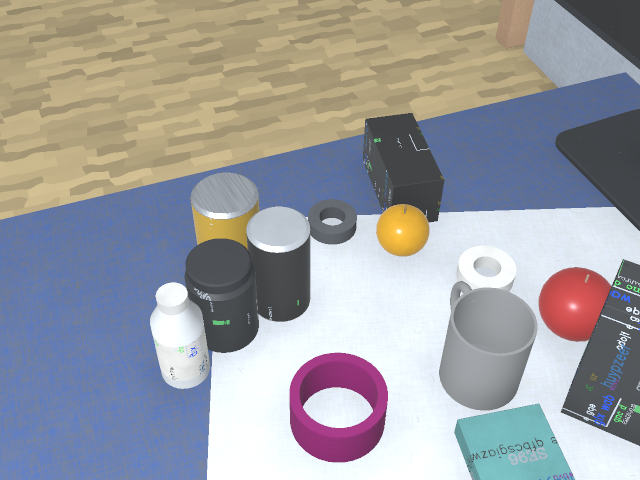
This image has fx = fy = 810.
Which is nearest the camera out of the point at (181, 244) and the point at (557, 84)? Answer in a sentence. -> Pretty sure it's the point at (181, 244).
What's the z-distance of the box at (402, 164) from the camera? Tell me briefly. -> Somewhere near 97 centimetres.
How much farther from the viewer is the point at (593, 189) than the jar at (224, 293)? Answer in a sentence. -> The point at (593, 189) is farther by 26 centimetres.
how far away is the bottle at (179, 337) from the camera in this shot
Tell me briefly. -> Looks like 77 centimetres.
